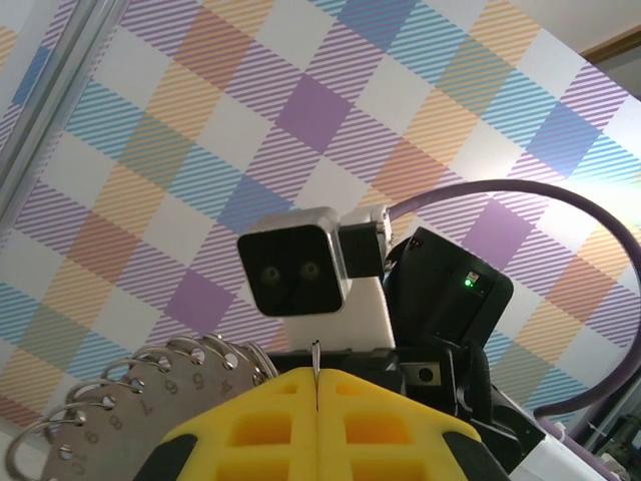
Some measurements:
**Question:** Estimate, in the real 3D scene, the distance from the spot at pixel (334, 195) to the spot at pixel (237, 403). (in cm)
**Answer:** 55.6 cm

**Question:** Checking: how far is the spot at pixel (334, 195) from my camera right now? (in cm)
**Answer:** 61.9 cm

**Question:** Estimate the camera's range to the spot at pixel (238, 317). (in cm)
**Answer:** 64.6 cm

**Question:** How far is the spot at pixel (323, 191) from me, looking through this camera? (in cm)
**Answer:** 61.7 cm

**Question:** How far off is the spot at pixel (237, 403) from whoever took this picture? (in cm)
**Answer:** 7.4 cm

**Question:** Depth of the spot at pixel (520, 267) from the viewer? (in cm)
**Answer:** 64.6 cm

